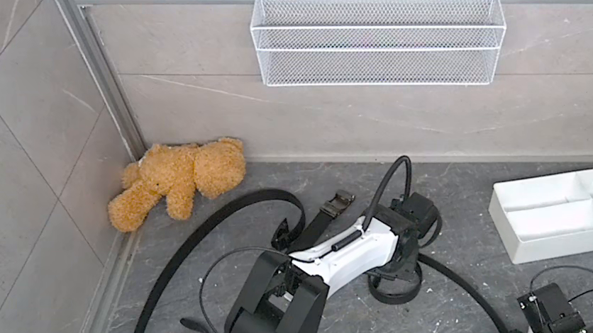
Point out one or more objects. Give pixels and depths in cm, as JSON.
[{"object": "black belt with dark buckle", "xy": [295, 236], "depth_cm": 107.3}, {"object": "brown teddy bear", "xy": [211, 168], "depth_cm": 108.1}, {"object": "white compartment storage tray", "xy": [545, 217], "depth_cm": 108.0}]
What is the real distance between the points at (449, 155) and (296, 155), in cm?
37.6
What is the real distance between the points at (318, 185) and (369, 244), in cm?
51.8
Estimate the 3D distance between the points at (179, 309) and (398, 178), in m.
0.552
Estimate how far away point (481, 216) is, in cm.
113.4
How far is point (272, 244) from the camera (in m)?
1.045
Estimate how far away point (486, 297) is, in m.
1.004
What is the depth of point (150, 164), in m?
1.085
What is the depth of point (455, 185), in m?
1.190
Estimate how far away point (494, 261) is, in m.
1.053
